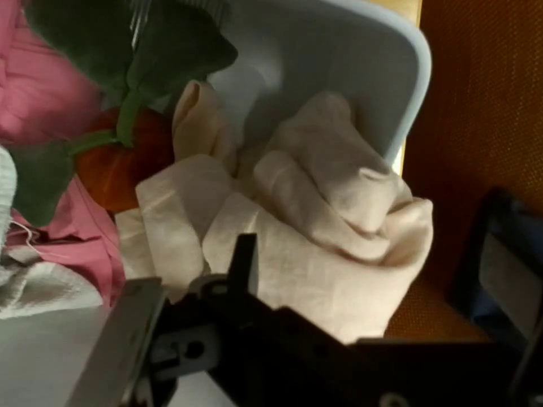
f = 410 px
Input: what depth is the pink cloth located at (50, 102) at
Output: around 32.3cm
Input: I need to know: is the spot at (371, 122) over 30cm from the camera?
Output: nope
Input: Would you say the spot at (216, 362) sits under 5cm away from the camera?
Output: nope
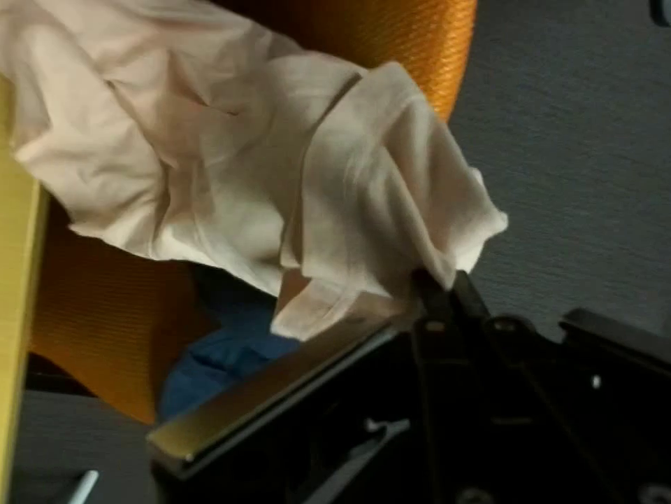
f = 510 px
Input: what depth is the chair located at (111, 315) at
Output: around 42.1cm
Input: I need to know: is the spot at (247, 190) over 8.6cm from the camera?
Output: yep
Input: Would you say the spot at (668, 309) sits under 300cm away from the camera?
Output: yep
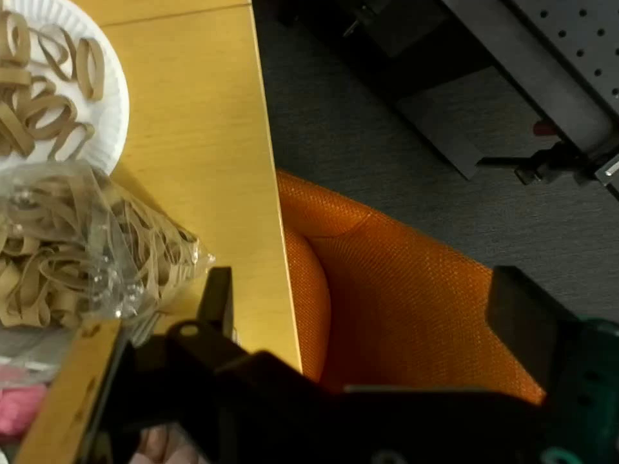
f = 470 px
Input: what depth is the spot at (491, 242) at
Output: around 135.6cm
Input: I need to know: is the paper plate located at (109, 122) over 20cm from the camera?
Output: yep
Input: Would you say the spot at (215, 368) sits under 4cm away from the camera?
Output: nope
